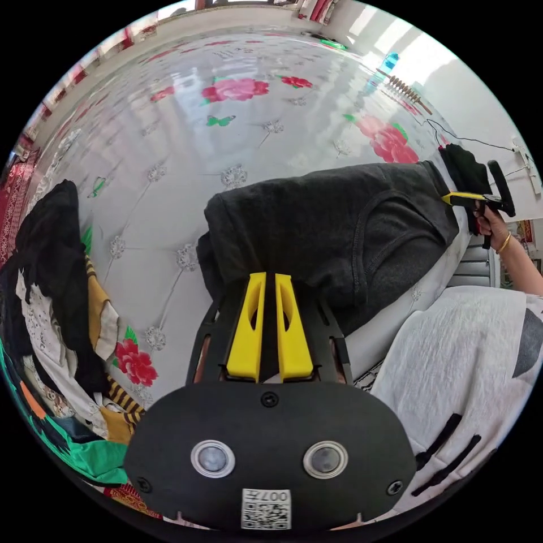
depth reading for the surface at column 263, row 214 = 0.162 m
the surface at column 150, row 211 distance from the surface at column 217, row 172 = 0.108 m
depth reading for the surface at column 217, row 172 = 0.182 m
the surface at column 171, row 191 range from camera = 0.173 m
